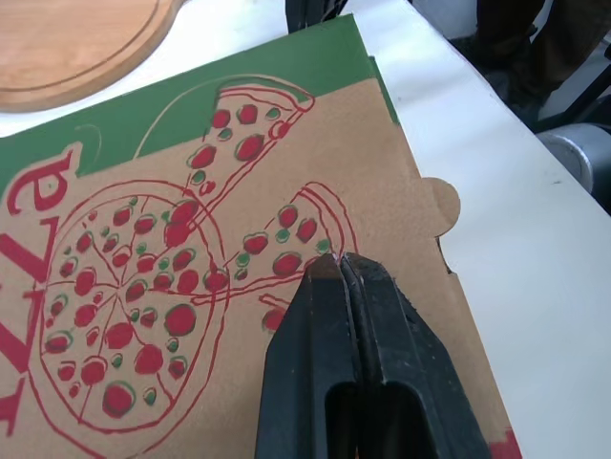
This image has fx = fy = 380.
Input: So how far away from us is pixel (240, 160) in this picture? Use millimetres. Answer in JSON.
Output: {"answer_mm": 137}
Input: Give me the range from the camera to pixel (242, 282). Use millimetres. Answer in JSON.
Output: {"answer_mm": 114}
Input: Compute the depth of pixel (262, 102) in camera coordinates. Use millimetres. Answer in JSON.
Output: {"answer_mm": 149}
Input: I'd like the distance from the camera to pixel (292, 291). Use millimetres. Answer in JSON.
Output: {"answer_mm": 108}
